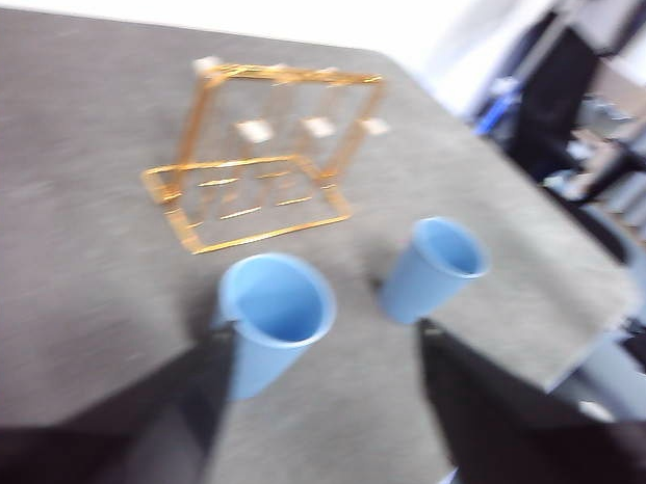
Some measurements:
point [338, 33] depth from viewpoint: 104.5 centimeters
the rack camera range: 54.8 centimeters
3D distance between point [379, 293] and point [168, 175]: 28.1 centimeters
